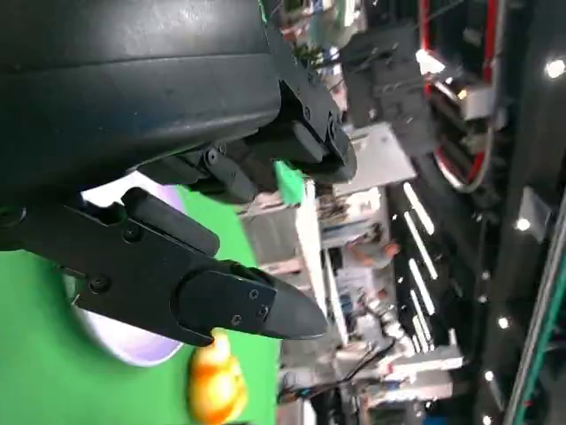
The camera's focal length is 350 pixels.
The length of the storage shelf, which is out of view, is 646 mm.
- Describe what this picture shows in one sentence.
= A black robot gripper is held over a work surface with a pale round dish and a lumpy object on it, with a cluttered, brightly lit indoor space tilted sideways in the background.
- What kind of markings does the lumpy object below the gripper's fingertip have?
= Blotchy orange and pale yellow patches
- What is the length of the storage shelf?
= The storage shelf is 646 mm long.
- Next: the spot at (x=216, y=382) or the plate at (x=133, y=350), which is closer to the camera?
= plate
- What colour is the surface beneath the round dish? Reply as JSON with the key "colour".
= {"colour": "green"}
